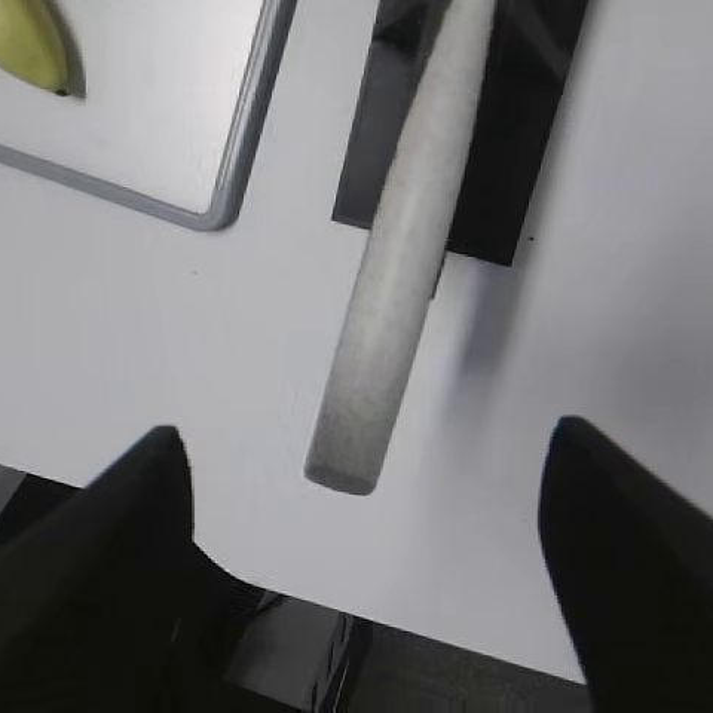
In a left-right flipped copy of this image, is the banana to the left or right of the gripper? right
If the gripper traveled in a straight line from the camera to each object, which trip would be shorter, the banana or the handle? the handle
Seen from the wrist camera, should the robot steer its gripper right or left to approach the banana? left
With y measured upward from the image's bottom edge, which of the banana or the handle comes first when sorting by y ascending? the handle
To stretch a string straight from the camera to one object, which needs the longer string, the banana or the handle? the banana
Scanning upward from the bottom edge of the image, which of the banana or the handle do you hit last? the banana
